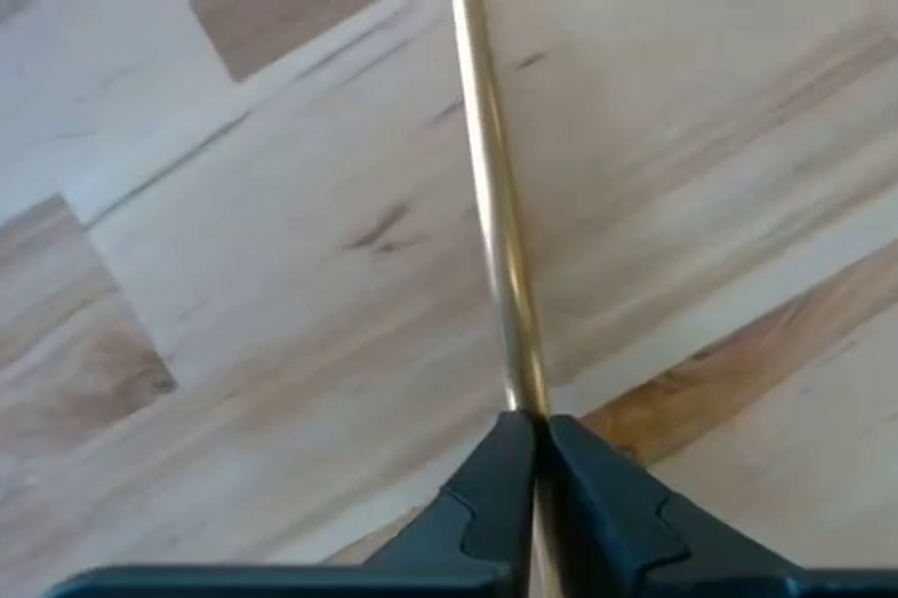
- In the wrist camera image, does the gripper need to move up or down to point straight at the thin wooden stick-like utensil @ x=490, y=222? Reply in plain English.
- Move the hand up.
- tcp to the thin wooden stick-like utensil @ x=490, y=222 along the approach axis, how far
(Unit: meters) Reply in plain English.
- I'd say 0.011 m.
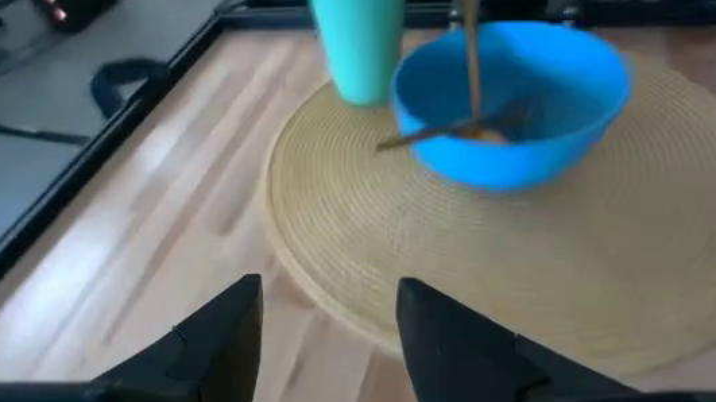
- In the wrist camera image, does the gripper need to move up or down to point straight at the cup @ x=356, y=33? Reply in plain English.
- Move the hand up.
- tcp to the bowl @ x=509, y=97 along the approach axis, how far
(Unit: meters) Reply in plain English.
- I'd say 0.265 m.
